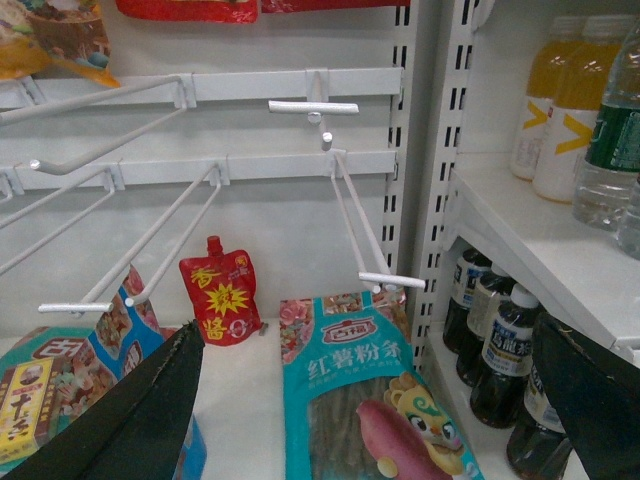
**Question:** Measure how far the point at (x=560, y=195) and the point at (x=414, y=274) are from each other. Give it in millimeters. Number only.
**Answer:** 274

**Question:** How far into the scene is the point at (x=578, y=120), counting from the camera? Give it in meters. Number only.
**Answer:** 0.397

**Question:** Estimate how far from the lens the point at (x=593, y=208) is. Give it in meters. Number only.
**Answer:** 0.387

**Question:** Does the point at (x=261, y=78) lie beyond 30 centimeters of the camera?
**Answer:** Yes

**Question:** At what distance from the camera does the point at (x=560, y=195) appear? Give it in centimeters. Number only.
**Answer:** 43.7

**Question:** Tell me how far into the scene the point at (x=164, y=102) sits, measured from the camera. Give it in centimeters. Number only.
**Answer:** 45.3

